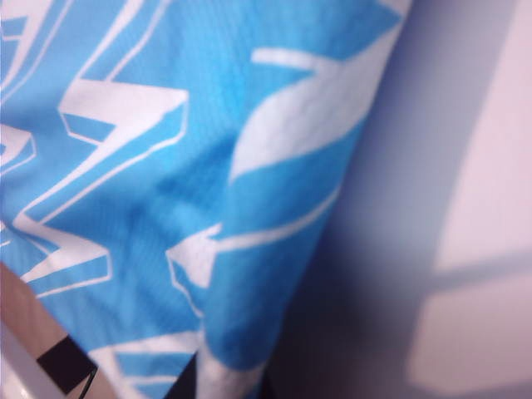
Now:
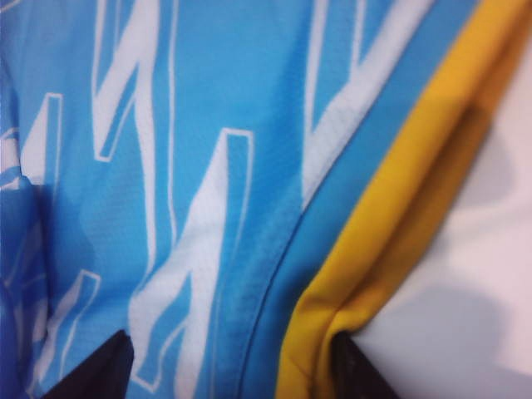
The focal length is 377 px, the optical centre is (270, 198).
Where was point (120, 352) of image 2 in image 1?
on the gripper
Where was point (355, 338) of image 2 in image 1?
on the gripper
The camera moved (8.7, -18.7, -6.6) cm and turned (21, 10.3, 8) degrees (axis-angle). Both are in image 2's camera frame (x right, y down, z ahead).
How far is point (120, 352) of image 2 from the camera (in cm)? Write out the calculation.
Match in image 1: it moves with the camera, so can't triangulate
Depth by eye ~ 9.1 cm
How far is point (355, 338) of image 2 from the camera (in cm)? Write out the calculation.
Match in image 1: it moves with the camera, so can't triangulate
Depth by eye ~ 9.8 cm
